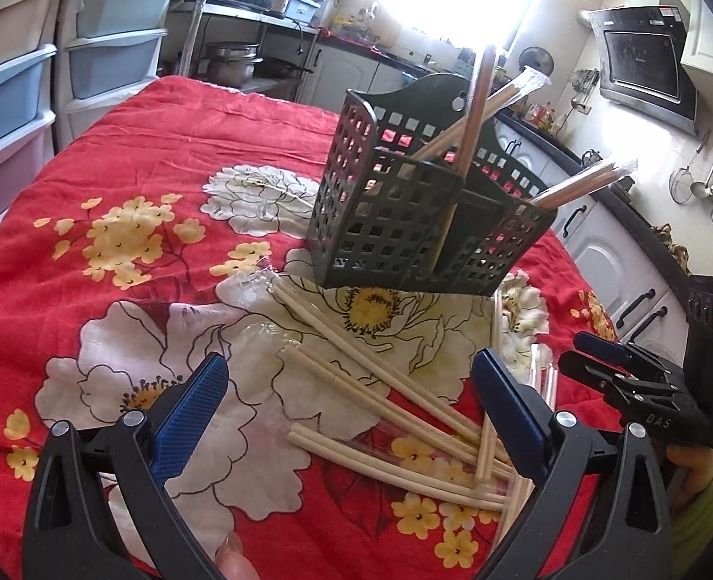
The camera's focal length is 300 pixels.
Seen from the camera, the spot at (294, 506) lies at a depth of 10.6 centimeters.
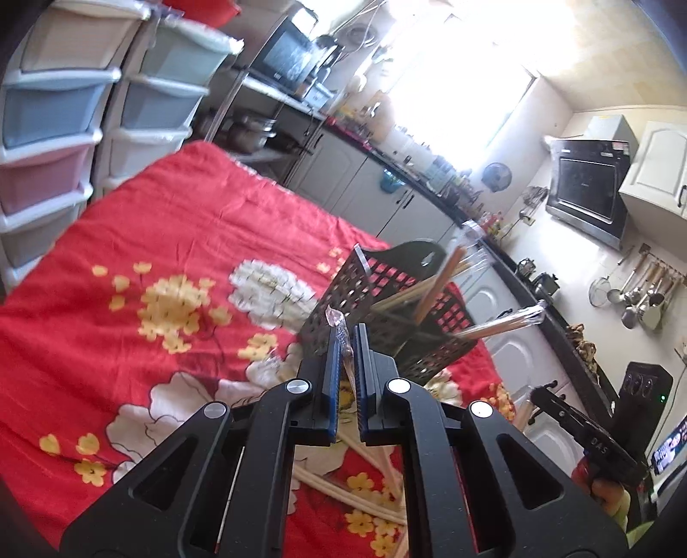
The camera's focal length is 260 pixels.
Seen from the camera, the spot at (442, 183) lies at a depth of 223.5 centimeters.
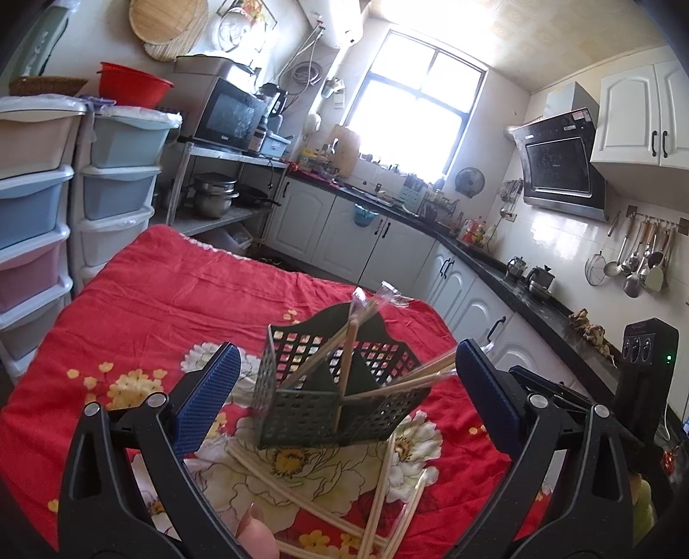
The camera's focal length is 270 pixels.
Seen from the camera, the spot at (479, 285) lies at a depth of 110.0 centimeters.
